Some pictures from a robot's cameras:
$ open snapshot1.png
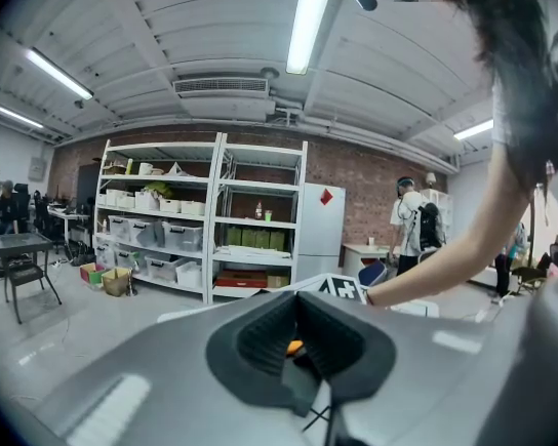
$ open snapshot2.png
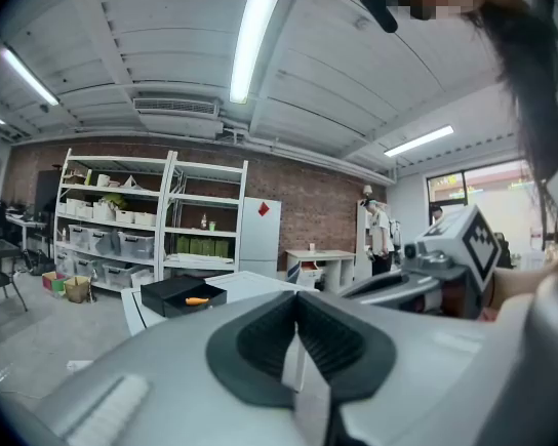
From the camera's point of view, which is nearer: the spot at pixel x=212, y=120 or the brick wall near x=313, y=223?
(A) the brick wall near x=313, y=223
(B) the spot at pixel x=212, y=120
B

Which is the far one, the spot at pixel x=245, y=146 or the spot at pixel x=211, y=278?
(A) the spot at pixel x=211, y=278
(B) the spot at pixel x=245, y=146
B

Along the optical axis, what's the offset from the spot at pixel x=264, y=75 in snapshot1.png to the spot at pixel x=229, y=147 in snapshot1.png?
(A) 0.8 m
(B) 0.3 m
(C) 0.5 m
C

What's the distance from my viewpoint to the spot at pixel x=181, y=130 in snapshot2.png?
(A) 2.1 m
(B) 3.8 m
A

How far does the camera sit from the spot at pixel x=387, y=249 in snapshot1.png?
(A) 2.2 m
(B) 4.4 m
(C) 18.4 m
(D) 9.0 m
A

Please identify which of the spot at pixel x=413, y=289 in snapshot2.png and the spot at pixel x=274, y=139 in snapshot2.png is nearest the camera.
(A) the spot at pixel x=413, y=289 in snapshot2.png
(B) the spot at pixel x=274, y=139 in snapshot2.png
A

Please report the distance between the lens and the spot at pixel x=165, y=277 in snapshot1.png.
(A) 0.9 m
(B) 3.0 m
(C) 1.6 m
C

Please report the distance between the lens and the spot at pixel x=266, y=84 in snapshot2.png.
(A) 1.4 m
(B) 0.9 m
A

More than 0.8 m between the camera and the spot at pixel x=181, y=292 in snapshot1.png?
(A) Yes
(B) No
A

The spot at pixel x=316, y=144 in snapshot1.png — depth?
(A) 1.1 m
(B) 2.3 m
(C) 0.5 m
B

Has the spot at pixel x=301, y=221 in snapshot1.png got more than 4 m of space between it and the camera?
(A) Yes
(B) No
B

